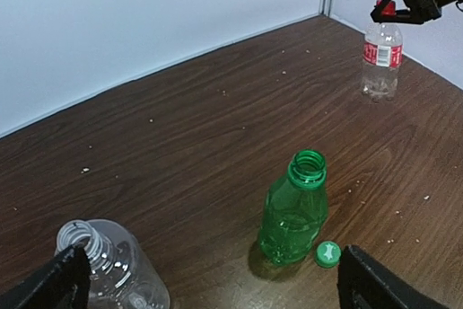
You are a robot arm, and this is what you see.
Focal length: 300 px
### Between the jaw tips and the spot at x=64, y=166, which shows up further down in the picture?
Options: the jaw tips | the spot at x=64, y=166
the jaw tips

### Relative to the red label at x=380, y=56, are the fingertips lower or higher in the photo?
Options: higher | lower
lower

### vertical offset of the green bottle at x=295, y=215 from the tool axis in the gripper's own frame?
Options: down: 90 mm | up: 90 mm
down: 90 mm

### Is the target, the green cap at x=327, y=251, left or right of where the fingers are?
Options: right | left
right

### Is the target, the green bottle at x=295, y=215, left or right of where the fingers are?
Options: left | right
right

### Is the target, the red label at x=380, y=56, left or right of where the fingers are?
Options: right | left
right

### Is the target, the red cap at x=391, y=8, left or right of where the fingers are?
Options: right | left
right

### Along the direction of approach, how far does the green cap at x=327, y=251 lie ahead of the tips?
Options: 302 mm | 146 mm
146 mm

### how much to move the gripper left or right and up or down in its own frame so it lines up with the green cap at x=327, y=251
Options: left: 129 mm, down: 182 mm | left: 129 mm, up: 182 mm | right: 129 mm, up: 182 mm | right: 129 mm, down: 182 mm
right: 129 mm, down: 182 mm

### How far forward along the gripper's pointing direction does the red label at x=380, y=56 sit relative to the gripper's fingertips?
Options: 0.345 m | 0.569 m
0.345 m

